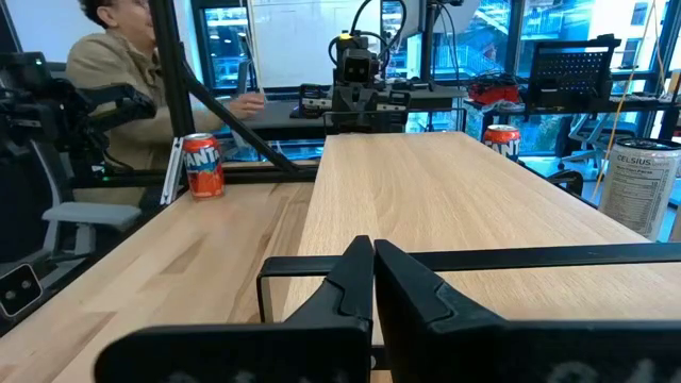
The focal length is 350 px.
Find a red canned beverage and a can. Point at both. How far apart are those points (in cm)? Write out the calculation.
Red canned beverage: at (202, 155), depth: about 67.2 cm
Can: at (502, 134), depth: about 65.4 cm
Difference in the image plane: about 58.1 cm
Depth difference = 67.2 - 65.4 = 1.8 cm
Total distance = sqrt(difference in the image plane^2 + depth difference^2) = sqrt(58.1^2 + 1.8^2) = 58.1 cm
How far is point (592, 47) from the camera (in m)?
1.877
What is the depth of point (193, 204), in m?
0.660
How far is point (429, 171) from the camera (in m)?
0.315
